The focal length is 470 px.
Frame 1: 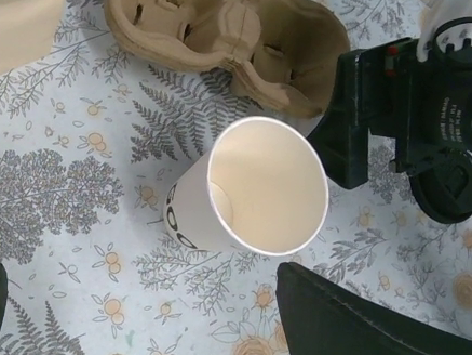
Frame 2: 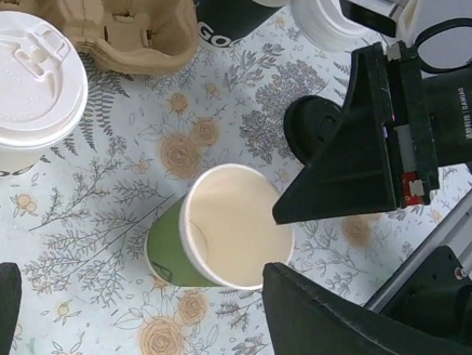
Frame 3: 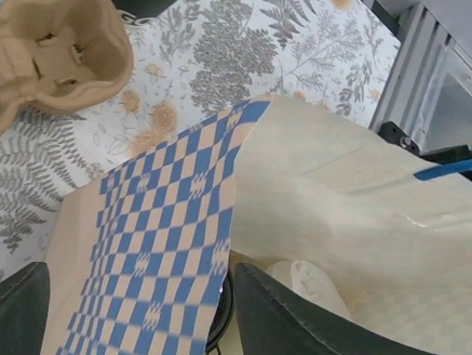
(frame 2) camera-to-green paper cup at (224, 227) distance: 37 cm
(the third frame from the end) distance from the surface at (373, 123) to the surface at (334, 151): 4 cm
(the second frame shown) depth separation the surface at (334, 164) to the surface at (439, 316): 17 cm
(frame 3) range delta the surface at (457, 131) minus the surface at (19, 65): 42 cm
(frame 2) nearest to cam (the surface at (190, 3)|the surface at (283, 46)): The surface at (190, 3)
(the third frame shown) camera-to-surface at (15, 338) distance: 10 cm
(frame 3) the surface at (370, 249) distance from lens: 37 cm
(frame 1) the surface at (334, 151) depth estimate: 39 cm
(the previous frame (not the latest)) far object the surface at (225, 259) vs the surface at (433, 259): The surface at (433, 259)
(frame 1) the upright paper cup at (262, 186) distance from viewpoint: 35 cm
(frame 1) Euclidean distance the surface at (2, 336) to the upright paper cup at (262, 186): 22 cm
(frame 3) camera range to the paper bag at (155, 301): 19 cm
